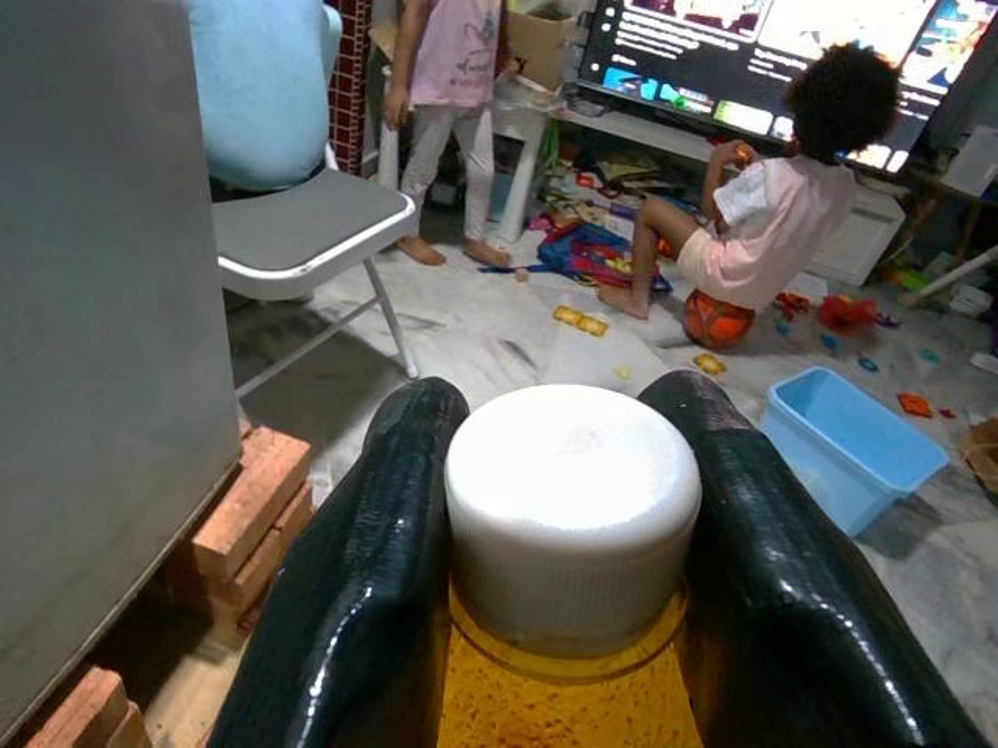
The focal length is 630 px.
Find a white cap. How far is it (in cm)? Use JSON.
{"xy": [573, 483], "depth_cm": 6.4}
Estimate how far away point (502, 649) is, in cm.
7.0
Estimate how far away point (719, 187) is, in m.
1.487
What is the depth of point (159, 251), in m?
0.551
